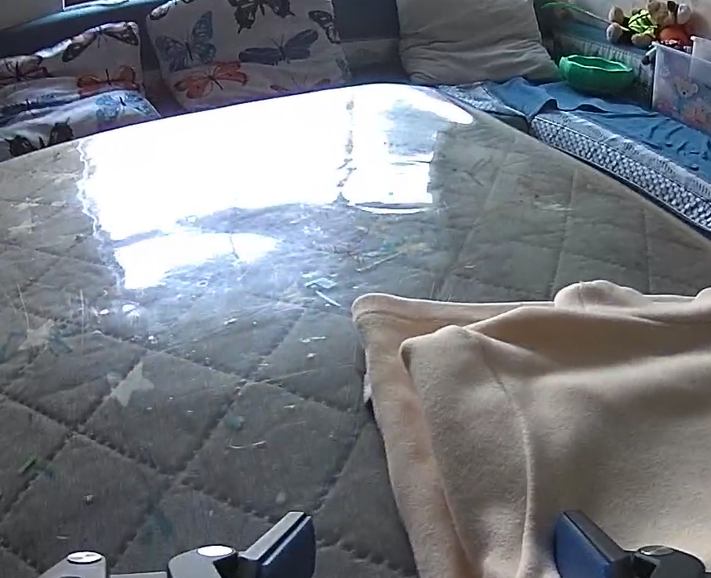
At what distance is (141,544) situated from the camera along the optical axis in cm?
16.9

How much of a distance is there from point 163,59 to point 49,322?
1.715 metres

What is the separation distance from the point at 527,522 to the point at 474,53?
6.998 feet

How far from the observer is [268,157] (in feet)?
1.486

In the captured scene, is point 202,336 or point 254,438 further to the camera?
point 202,336

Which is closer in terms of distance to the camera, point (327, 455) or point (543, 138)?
point (327, 455)

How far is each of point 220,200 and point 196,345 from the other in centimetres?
15.8

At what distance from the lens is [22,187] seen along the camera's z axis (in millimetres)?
438

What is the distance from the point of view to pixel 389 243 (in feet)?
1.097

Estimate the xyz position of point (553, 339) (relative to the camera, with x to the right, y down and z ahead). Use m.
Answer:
(0.076, 0.018, 0.221)

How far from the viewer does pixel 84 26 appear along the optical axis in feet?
5.457

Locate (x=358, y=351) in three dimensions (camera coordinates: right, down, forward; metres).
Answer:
(0.001, 0.026, 0.249)

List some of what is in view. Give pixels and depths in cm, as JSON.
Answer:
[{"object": "quilted table", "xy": [111, 362], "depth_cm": 24.4}, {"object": "cream garment", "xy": [659, 410], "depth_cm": 17.9}]

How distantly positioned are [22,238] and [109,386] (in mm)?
189

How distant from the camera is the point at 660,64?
68.06 inches

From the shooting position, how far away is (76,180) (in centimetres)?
43.6

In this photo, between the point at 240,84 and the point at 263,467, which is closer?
the point at 263,467

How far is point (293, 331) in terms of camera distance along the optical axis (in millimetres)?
261
